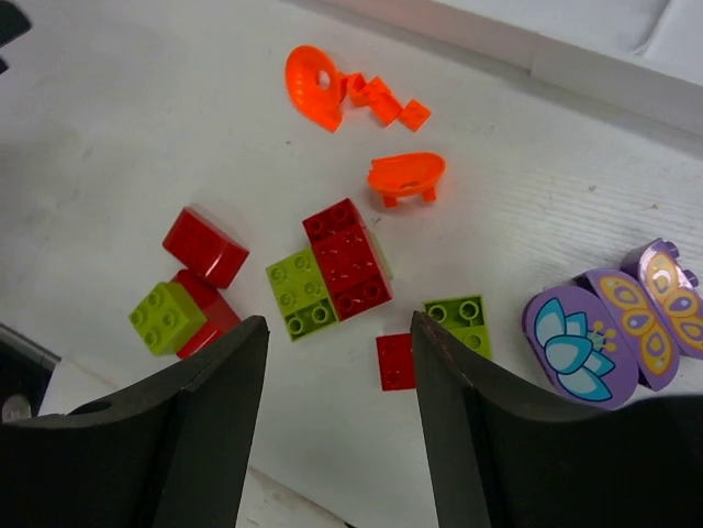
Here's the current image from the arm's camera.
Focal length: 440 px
<question>Gripper's trailing side when heading for the lime square at pixel column 459, row 322, camera view: left or right?</question>
<answer>left</answer>
<question>Suppose the lime square at pixel column 459, row 322 gets flicked horizontally so it leaves the picture as soon as possible. Does it go right or left?</question>
<answer>right</answer>
<question>To tow the orange dome at pixel column 406, row 174 farther from the loose red block at pixel column 204, row 244, which way should the robot drag it, right or left?</question>
<answer>right</answer>
<question>If the loose red block at pixel column 204, row 244 and the long red brick at pixel column 347, row 259 were swept rightward together in the camera's view, which of the loose red block at pixel column 204, row 244 or the long red brick at pixel column 347, row 259 would be at the back, liable to be bumped from behind?</question>
<answer>the loose red block</answer>
<question>Supposing the image were spun a quarter turn twice, would the lime brick at pixel column 297, row 292 lie to the right or left of the orange dome at pixel column 406, row 174?</question>
<answer>right</answer>
